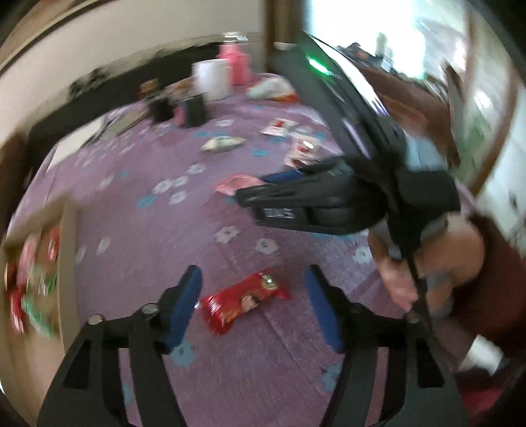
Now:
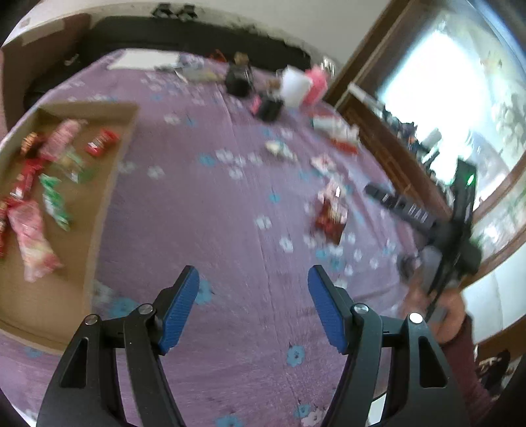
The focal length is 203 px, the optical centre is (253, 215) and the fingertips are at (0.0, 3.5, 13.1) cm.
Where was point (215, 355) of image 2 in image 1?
[212, 416]
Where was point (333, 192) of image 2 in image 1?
[302, 149]
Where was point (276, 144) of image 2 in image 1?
[214, 140]
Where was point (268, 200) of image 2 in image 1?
[223, 204]
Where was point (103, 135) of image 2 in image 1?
[52, 236]
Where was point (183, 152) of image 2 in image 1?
[122, 208]
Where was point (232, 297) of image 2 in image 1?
[219, 343]
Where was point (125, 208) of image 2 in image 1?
[88, 297]
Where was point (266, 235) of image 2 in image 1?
[233, 247]
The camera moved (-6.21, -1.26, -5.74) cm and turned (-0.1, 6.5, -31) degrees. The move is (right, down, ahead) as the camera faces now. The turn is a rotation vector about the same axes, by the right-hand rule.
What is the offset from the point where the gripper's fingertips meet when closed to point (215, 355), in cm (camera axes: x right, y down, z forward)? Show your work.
Same point in image 1: (212, 416)
Lens distortion: too large to triangulate
Estimated depth ≈ 13.7 cm
Right of the camera ≈ -3.1 cm
Down from the camera ≈ 11.6 cm
Offset = (right, down, depth) - fingertips = (-3.1, 11.6, 13.7) - (0.0, 3.5, 13.1) = (-3.1, 8.1, 0.6) cm
If I closed now, would that point be between the fingertips? no
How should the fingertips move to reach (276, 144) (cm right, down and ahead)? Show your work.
Same point in image 1: (214, 140)
Lens distortion: small
Corrected for the turn = (214, 140) rotated by (0.1, -6.5, 31) degrees = (236, 123)
Disparity in x = 236 - 276 = -40 px
Pixels from centre = 236 - 253 = -17 px
Depth = (focal length * move right - pixels from centre * move ahead) / disparity = (203 * (-6.21) - (-17) * (-5.74)) / (-40) = (-1260.63 - 97.58) / (-40) = -1358.21 / (-40) = 34.0 cm
Right of the camera ≈ 4.2 cm
Down from the camera ≈ -12.6 cm
Offset = (right, down, depth) - fingertips = (4.2, -12.6, 34.0) - (0.0, 3.5, 13.1) = (4.2, -16.1, 20.9) cm
If I closed now, would that point be between the fingertips? no
